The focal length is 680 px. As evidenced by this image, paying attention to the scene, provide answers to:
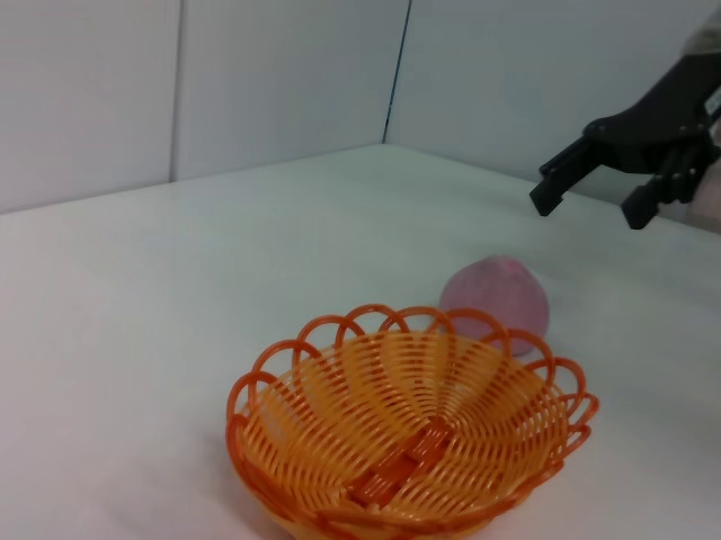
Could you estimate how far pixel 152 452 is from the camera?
28.9 cm

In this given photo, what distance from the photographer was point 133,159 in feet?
1.798

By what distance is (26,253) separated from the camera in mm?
434

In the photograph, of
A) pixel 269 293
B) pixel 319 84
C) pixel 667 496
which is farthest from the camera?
pixel 319 84

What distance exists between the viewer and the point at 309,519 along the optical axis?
0.763 ft

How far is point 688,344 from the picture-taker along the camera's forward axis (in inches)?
18.61

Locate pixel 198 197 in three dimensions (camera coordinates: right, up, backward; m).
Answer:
(-0.131, 0.065, -0.585)

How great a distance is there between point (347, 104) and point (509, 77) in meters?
0.200

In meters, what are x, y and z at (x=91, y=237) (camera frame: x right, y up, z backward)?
(-0.178, 0.024, -0.472)

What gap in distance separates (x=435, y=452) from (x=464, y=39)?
65.7cm

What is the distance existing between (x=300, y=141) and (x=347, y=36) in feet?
0.412

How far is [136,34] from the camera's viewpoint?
0.508 m

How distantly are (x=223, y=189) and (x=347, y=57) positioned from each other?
246 millimetres

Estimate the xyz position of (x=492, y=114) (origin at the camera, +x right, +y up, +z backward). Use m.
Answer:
(0.172, 0.197, -0.850)

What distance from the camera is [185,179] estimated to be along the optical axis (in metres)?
0.609

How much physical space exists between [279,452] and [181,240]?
0.829ft

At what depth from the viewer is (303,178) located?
27.24 inches

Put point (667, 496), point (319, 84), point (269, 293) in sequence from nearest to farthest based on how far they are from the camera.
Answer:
point (667, 496), point (269, 293), point (319, 84)

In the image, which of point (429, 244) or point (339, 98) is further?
point (339, 98)

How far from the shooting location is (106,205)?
1.746 ft

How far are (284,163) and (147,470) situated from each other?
0.493 m

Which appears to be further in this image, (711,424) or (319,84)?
(319,84)

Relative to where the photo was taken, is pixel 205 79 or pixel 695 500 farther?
pixel 205 79
